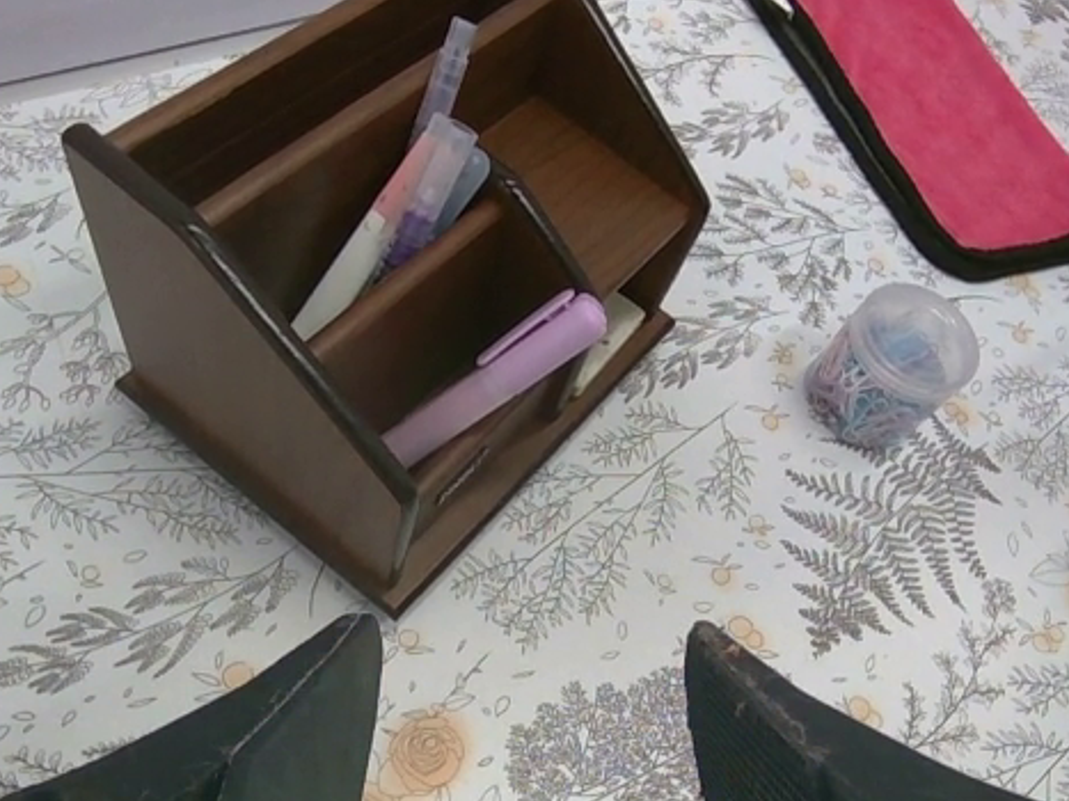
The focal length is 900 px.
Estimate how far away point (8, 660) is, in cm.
31.2
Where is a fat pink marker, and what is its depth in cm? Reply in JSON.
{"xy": [568, 326], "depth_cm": 29.9}
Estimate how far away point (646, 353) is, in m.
0.414
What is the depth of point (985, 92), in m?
0.571
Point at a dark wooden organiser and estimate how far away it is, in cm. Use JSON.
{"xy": [223, 200], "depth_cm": 25.2}
